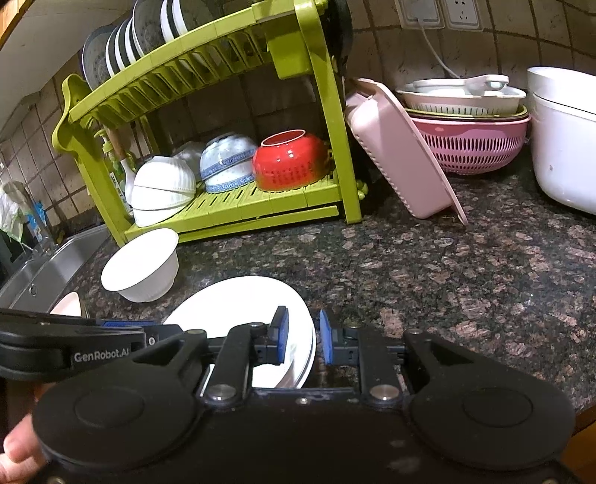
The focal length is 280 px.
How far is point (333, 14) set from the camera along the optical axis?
0.740ft

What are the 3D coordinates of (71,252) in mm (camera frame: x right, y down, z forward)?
(-835, 30, 731)

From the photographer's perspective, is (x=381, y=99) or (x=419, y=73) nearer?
(x=381, y=99)

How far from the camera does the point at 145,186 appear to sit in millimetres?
396

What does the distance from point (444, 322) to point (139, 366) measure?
230 mm

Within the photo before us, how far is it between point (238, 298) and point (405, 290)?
0.520ft

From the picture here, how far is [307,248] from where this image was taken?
1.163ft

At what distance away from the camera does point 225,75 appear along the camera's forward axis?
35.3 centimetres

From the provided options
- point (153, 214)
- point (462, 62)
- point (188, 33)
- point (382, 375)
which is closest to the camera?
point (382, 375)

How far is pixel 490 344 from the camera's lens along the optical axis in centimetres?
18.1

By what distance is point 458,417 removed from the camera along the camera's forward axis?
0.042 m

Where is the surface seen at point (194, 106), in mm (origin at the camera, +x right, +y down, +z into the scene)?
(-262, -326, 561)

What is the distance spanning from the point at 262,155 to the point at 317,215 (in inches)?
4.54

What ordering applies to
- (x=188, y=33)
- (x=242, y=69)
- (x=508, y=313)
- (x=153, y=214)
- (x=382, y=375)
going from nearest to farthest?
(x=382, y=375) < (x=508, y=313) < (x=188, y=33) < (x=242, y=69) < (x=153, y=214)

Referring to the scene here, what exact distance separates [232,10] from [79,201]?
0.800 m

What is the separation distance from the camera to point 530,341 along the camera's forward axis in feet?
0.547

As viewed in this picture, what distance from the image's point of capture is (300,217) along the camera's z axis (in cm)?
38.6

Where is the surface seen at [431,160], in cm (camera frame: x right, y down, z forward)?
(12.9, -8.6, 25.5)

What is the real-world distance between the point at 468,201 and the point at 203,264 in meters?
0.397

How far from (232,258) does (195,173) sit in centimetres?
24.3

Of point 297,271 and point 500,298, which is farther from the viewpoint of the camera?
point 297,271

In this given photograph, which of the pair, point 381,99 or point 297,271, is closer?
point 381,99

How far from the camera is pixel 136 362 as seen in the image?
6.4 cm
